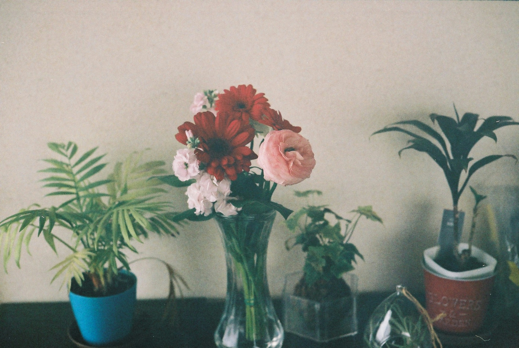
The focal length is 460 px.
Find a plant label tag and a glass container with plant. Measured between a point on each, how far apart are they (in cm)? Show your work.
Plant label tag: at (449, 228), depth ≈ 69.2 cm
Glass container with plant: at (323, 272), depth ≈ 65.4 cm
Offset in the image plane ≈ 20.2 cm
Depth offset = 69.2 - 65.4 = 3.8 cm
Total distance = sqrt(offset in the image plane^2 + depth offset^2) = sqrt(20.2^2 + 3.8^2) = 20.6 cm
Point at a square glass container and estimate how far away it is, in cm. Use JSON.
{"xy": [319, 312], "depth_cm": 64.5}
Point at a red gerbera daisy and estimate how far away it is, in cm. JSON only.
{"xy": [220, 143], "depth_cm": 53.4}
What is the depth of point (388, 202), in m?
0.738
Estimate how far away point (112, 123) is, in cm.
70.0
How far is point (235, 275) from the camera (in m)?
0.617
